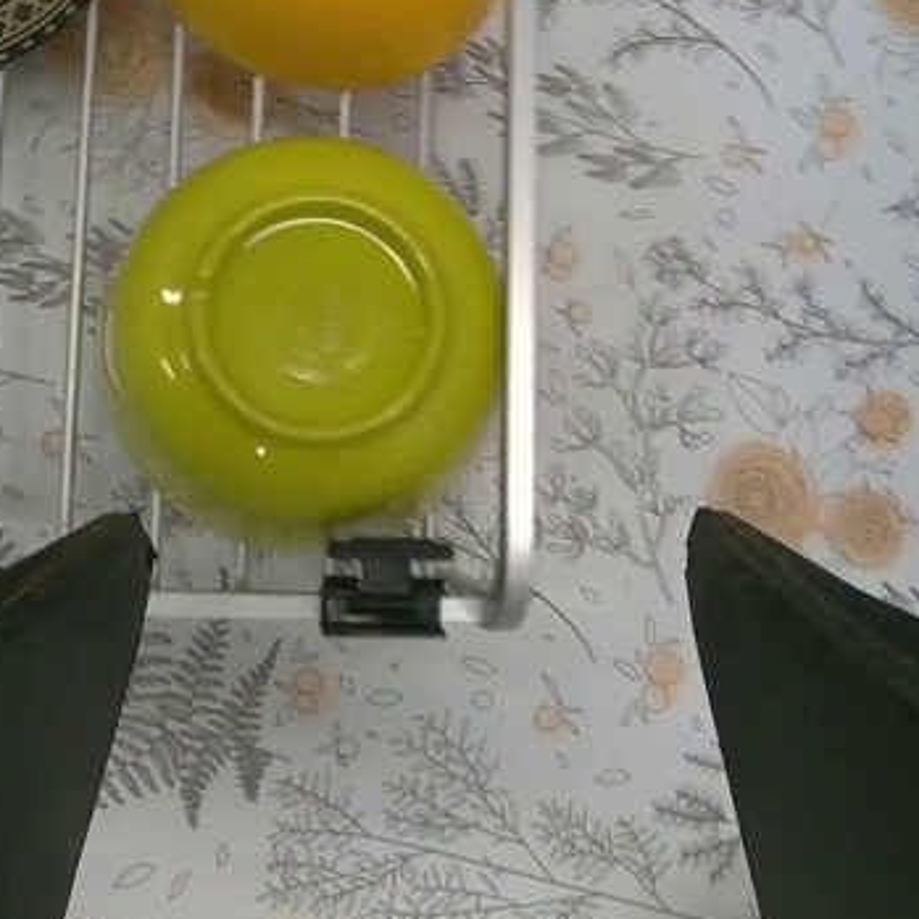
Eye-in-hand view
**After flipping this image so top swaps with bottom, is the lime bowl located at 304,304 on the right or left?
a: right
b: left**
b: left

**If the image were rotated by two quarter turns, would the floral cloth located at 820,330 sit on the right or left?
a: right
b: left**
b: left

